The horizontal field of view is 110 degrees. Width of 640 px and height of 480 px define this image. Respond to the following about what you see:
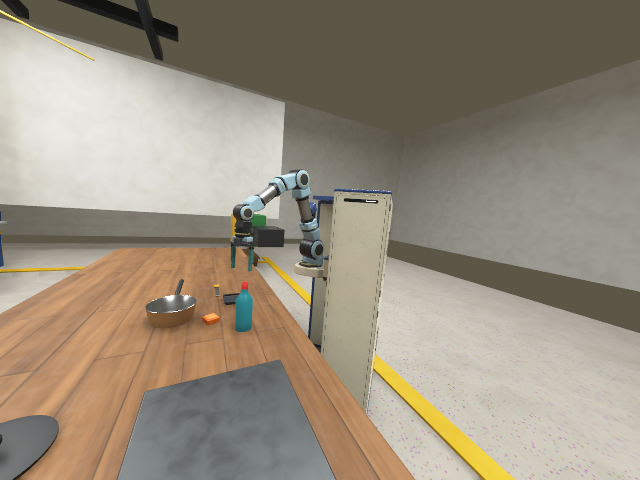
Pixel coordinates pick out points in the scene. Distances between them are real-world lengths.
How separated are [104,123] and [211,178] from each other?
7.150 feet

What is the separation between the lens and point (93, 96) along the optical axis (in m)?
4.534

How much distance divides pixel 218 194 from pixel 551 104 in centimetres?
1022.4

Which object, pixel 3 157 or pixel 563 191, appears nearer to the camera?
pixel 3 157

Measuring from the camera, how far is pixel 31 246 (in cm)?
522.5

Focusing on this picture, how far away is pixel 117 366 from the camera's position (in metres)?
0.667

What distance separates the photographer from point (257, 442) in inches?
18.70

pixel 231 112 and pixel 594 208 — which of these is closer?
pixel 231 112

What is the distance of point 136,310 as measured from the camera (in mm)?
1001

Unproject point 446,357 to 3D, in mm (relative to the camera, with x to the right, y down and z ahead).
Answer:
(1261, 1171, 2247)

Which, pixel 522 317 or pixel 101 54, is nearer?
pixel 522 317

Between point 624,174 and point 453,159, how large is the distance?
187.33 inches

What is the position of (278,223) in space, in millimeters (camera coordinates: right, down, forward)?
(-1780, -708, 9670)

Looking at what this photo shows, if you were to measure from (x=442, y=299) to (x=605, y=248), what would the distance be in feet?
19.279

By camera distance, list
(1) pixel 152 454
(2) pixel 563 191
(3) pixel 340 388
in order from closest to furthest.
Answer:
1. (1) pixel 152 454
2. (3) pixel 340 388
3. (2) pixel 563 191

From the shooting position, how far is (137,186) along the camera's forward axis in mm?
5059

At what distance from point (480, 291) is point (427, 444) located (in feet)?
13.237

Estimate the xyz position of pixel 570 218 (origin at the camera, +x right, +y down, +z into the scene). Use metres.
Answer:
(7.256, -0.623, 6.530)

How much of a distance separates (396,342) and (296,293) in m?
1.706

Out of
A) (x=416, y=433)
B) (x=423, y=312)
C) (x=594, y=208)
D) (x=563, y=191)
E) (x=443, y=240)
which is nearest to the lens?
(x=416, y=433)

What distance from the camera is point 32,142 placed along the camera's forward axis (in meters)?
4.265

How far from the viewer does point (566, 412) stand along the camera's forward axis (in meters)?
1.688

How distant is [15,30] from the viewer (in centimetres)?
397.8
